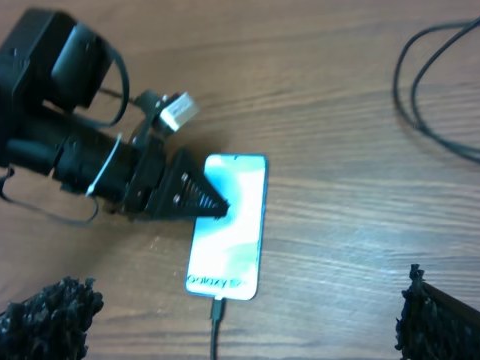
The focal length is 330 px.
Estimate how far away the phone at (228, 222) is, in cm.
36.7
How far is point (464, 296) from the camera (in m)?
0.281
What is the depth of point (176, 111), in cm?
32.0
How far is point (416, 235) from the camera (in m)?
0.309
